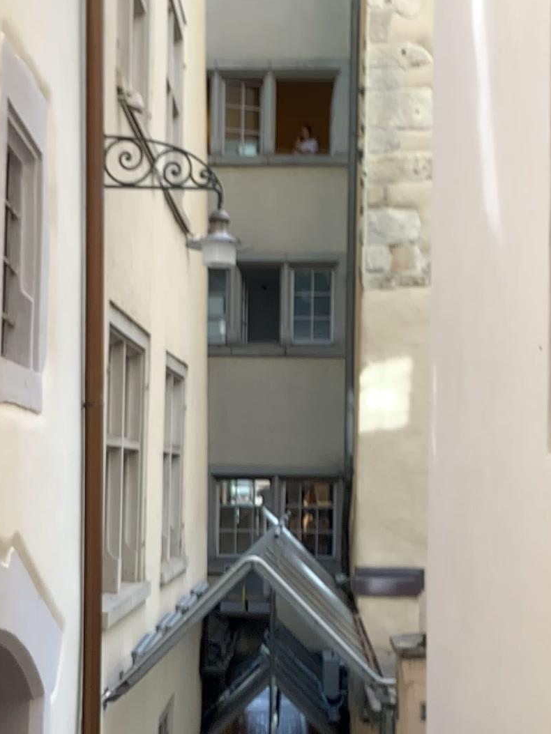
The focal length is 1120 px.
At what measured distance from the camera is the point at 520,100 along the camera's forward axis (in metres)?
3.18

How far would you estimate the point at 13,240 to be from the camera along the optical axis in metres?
4.13

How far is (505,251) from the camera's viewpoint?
330cm

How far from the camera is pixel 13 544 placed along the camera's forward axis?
4.05 metres

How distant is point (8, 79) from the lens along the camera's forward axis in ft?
13.2

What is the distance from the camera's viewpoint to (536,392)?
9.84ft

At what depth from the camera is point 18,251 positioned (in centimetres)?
420

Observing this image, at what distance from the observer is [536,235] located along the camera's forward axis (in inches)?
118
